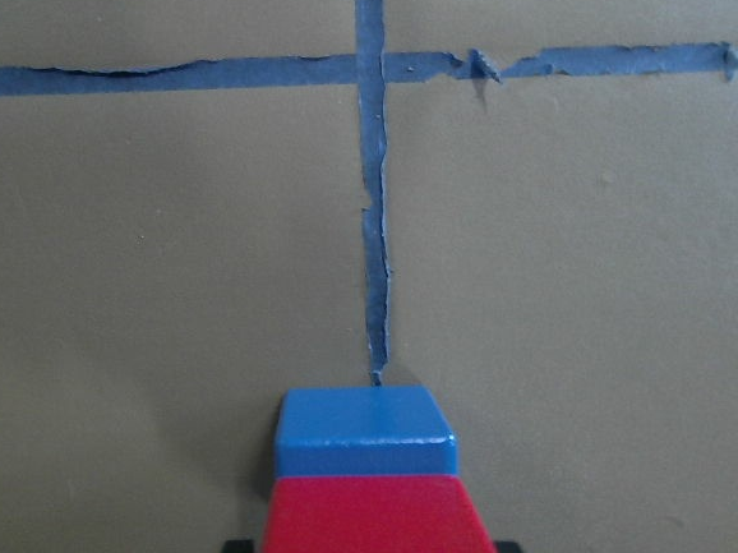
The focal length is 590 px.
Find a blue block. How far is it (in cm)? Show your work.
Position in the image: (359, 431)
Opposite edges: (277, 432), (450, 430)
Size in the image = √((450 - 277)² + (432 - 430)²) = 173 px
True size ≈ 4.8 cm
Depth = focal length · true size / size in the image = 590 · 4.8 / 173 = 16.4 cm
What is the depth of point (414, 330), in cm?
20.8
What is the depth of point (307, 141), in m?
0.20
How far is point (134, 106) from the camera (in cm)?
20.2
